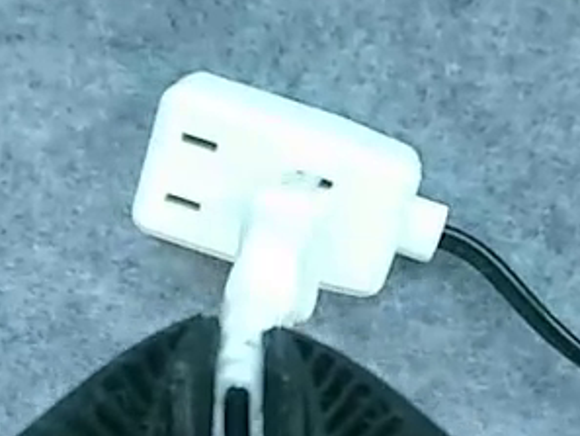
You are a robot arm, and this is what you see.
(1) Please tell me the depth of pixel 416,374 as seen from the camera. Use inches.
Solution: 6.4 in.
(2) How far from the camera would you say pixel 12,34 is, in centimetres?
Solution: 14.5 cm.
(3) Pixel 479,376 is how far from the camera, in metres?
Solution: 0.162 m.
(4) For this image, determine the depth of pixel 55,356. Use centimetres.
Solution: 16.9 cm.
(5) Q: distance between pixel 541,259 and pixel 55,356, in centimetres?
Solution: 9.2 cm.
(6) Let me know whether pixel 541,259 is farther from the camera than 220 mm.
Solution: No.
